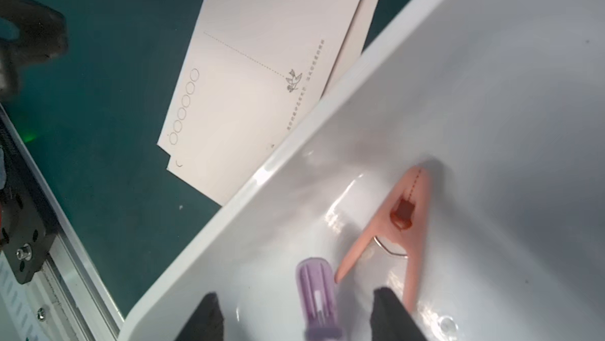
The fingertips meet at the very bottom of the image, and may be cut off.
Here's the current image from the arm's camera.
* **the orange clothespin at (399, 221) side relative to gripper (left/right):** right
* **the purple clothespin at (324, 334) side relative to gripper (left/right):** right
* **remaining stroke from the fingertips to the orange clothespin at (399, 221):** 0.04 m
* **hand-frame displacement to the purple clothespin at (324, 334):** right: 0.01 m, down: 0.05 m and forward: 0.03 m
